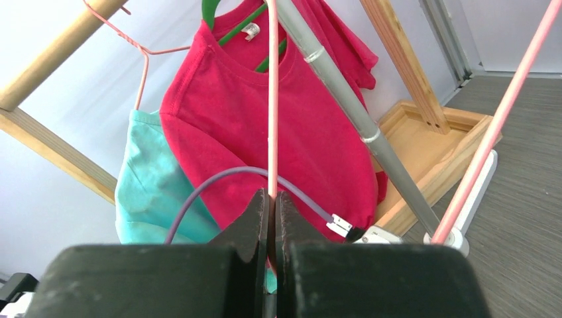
In this photo, of the magenta shirt at pixel (219, 132) and the teal garment at pixel (149, 186), the one closer to the camera is the teal garment.
When the spot at pixel (533, 174) and the spot at pixel (368, 50) are compared by distance to the camera, the closer is the spot at pixel (533, 174).
Seen from the camera, the spot at pixel (291, 160) lies at a depth of 438 mm.
The spot at pixel (532, 238) lies at roughly 382 mm from the camera.
Between the spot at pixel (543, 81) and the spot at pixel (527, 236), the one that comes first in depth is the spot at pixel (527, 236).
The camera sees the spot at pixel (221, 201) at a depth of 353 mm.
